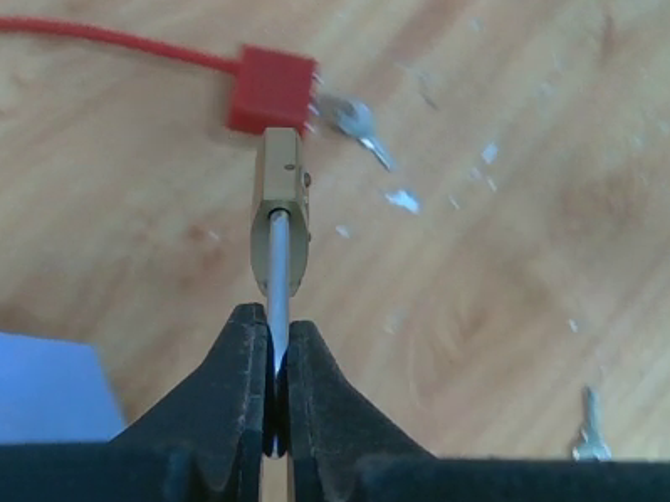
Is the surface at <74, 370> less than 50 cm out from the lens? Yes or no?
Yes
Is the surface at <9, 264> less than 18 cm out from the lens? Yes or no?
No
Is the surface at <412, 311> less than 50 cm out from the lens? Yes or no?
Yes
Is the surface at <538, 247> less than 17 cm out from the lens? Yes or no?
No
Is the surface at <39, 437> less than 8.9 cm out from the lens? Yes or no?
No
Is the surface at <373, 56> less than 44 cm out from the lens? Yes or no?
Yes
